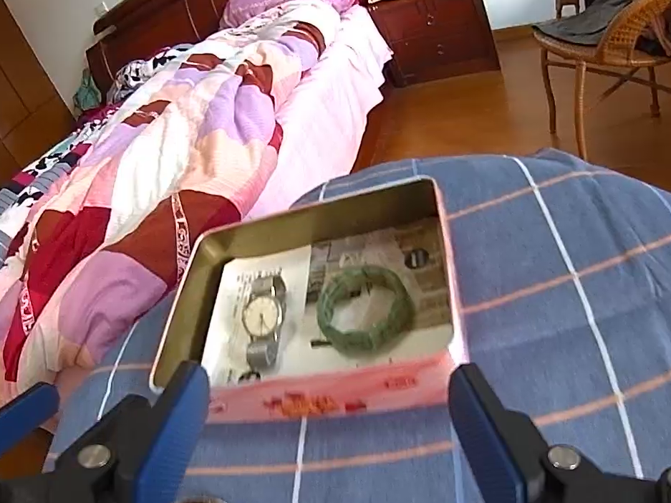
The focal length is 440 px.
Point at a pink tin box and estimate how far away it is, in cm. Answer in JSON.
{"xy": [392, 226], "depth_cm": 34.0}
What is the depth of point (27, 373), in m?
0.649
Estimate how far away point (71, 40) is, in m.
2.623
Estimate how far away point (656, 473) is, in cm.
14.3
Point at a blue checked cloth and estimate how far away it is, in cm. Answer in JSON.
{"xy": [654, 342], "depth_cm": 18.7}
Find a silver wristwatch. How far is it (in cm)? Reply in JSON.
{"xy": [264, 310], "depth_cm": 30.8}
